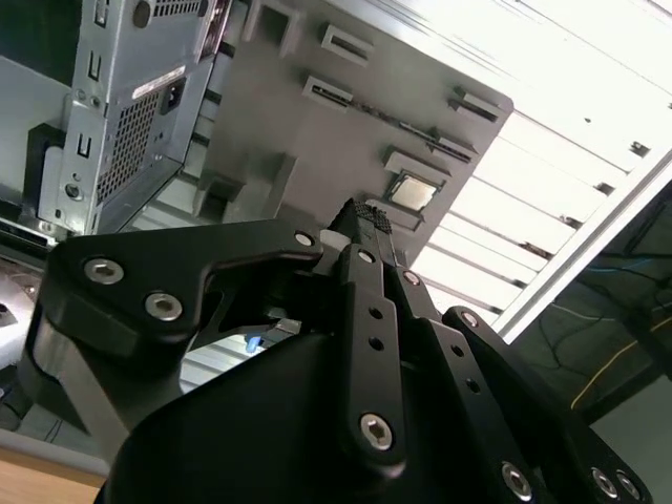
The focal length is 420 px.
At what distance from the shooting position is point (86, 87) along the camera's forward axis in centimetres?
17.6

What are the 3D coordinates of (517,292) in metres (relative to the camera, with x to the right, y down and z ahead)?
(0.191, 0.046, 0.434)

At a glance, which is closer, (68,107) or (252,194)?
(68,107)

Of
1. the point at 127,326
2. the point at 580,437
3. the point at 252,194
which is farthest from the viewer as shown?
the point at 252,194

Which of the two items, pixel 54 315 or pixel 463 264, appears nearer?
pixel 54 315

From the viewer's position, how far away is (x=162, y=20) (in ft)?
0.643

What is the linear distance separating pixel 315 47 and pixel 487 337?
270mm

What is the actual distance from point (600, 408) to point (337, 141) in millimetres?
1931

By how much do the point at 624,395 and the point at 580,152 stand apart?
176.0 cm

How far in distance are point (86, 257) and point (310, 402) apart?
48 millimetres

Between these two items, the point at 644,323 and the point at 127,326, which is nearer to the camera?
the point at 127,326

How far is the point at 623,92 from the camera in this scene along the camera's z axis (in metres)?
0.327

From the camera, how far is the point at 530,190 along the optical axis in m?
0.374

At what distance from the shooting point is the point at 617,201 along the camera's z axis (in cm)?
37.5

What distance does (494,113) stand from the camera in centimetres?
31.0

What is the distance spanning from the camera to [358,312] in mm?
94

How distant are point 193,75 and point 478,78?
222 mm

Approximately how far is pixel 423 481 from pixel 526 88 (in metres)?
0.338

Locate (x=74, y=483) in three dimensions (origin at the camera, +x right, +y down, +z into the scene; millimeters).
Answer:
(-546, 491, 861)

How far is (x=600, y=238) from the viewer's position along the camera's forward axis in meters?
0.396

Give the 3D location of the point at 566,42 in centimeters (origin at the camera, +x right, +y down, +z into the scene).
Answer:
(17.4, -15.5, 30.9)

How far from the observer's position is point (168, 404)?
0.064 m

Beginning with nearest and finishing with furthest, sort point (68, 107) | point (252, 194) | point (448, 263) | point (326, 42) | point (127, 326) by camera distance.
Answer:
1. point (127, 326)
2. point (68, 107)
3. point (326, 42)
4. point (252, 194)
5. point (448, 263)
